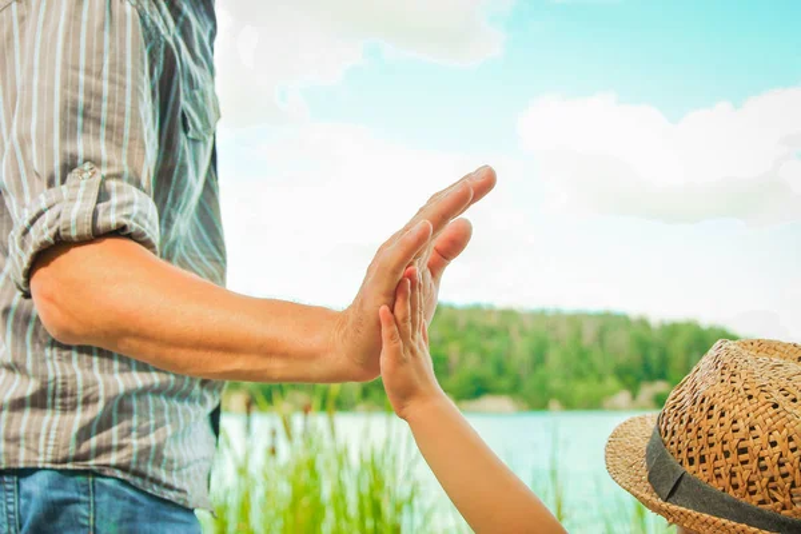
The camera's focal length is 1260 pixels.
So how long's the shirt cuff located at x=80, y=218?
13.5 cm
